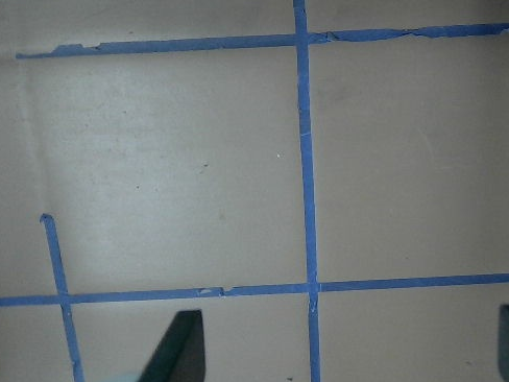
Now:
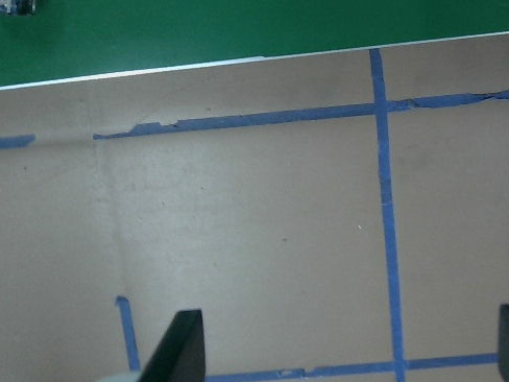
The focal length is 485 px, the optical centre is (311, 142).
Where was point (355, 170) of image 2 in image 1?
[275, 100]
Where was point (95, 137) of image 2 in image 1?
[18, 56]
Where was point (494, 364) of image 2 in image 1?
[403, 289]
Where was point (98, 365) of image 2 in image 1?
[26, 279]
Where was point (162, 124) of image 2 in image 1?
[84, 46]
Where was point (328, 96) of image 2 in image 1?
[249, 25]
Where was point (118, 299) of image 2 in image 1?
[43, 216]
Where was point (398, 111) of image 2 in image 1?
[319, 43]
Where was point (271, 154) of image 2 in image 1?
[193, 81]
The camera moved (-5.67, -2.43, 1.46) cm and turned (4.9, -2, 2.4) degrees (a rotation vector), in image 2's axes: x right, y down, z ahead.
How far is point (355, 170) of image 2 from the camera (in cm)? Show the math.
In image 1: (275, 100)
Lens distortion: small
With the camera's turn undone = (275, 100) rotated by (-4.9, 2, -2.4) degrees = (291, 143)
Disparity in x = 291 − 355 = -64 px
Pixels from centre = 291 − 311 = -20 px
Depth = (focal length × move right − pixels from centre × move ahead) ÷ disparity = (485 × (-5.67) − (-20) × 1.46) ÷ (-64) = (-2749.95 − (-29.2)) ÷ (-64) = -2720.75 ÷ (-64) = 42.5 cm
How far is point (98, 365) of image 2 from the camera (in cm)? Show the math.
In image 1: (26, 279)
Lens distortion: small
With the camera's turn undone = (26, 279) rotated by (-4.9, 2, -2.4) degrees = (47, 334)
Disparity in x = 47 − 98 = -51 px
Pixels from centre = 47 − 311 = -264 px
Depth = (focal length × move right − pixels from centre × move ahead) ÷ disparity = (485 × (-5.67) − (-264) × 1.46) ÷ (-51) = (-2749.95 − (-385.44)) ÷ (-51) = -2364.51 ÷ (-51) = 46.4 cm
